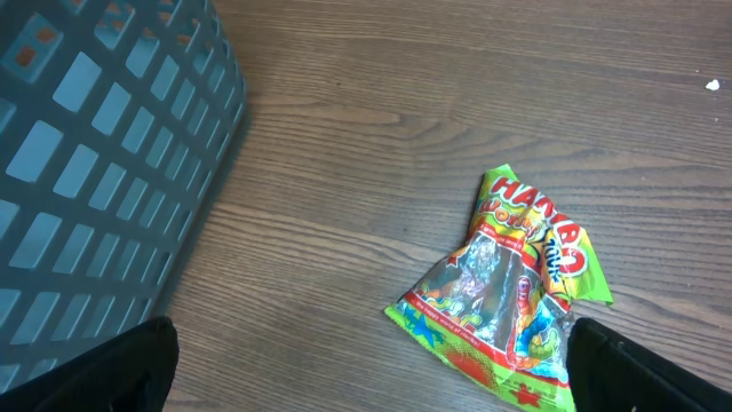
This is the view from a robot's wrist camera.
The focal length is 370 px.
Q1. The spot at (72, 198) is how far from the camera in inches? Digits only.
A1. 7.3

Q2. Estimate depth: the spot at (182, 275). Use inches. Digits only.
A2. 13.2

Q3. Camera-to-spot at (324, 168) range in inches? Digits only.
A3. 13.9

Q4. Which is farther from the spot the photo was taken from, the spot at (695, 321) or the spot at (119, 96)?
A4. spot at (695, 321)

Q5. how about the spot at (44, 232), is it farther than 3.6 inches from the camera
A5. yes

